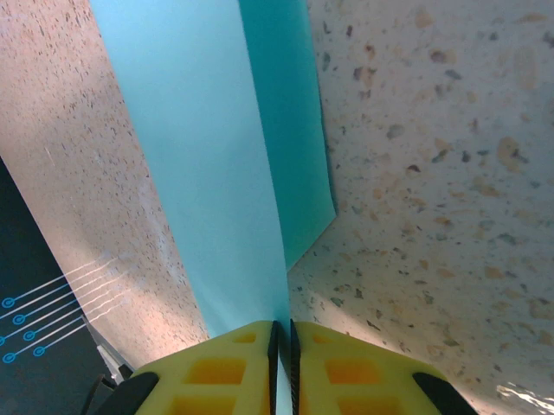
Question: Tell me how far into the scene the spot at pixel (14, 253) sits, measured from the camera. Measure in inches.
Answer: 22.7 inches

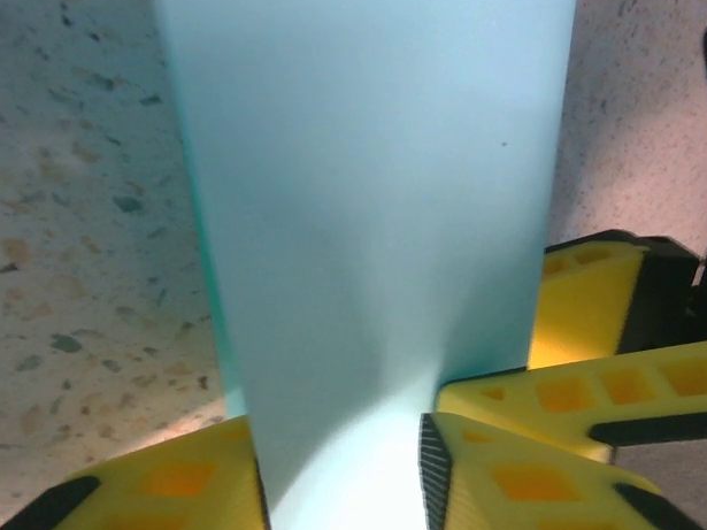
Question: Tell me how far into the scene the spot at pixel (659, 353) sits, measured from the camera. Measure in inches.
Answer: 3.6 inches

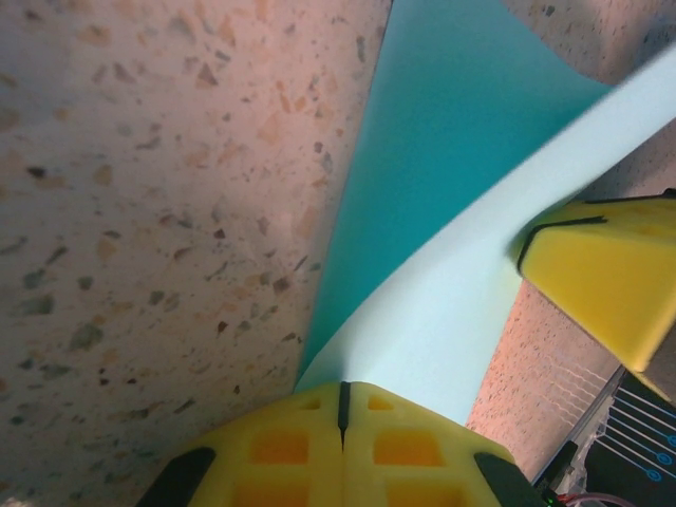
Question: Tell me how far into the scene the spot at pixel (433, 138) sits, measured from the camera. Measure in inches.
Answer: 3.2 inches

